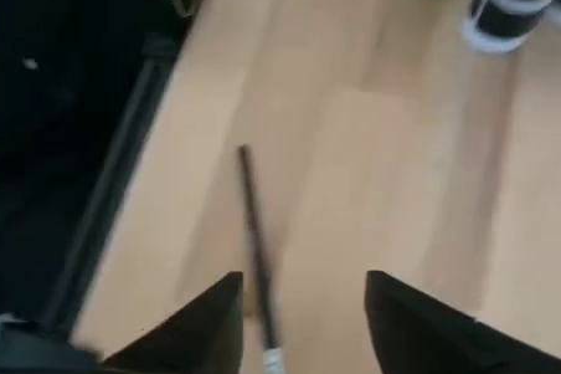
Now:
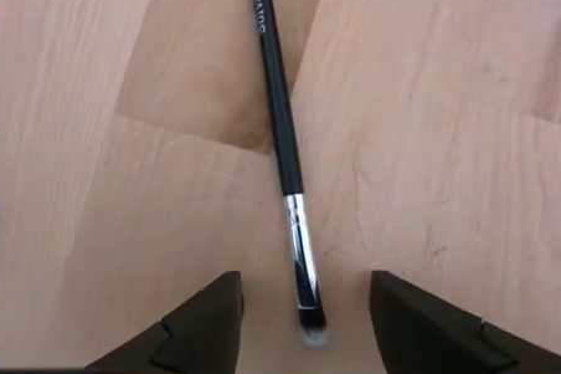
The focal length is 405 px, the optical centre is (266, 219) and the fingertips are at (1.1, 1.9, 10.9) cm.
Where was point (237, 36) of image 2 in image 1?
[244, 250]
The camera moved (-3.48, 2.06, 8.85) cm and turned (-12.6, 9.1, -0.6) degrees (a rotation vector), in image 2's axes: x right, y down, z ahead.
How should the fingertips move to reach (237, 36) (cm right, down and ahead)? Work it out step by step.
Match in image 1: (244, 250)
Lens distortion: small
Corrected for the turn = (244, 250) rotated by (12.6, -9.1, 0.6) degrees = (178, 159)
Shift in y = 159 - 36 = 123 px
Pixels from centre = 159 - 219 = -60 px
Depth = (focal length · move down - pixels from centre · move ahead) / shift = (405 · 2.06 - (-60) · 8.85) / 123 = (834.3 - (-531)) / 123 = 1365.3 / 123 = 11.1 cm
Right of the camera = (x - centre x) · depth / focal length = (237 - 266) · 11.1 / 405 = -0.8 cm
Down from the camera = (y - centre y) · depth / focal length = (36 - 219) · 11.1 / 405 = -5.0 cm
Offset = (right, down, depth) - fingertips = (-0.8, -5.0, 11.1) - (1.1, 1.9, 10.9) = (-1.9, -6.9, 0.2) cm
Between the fingers? no
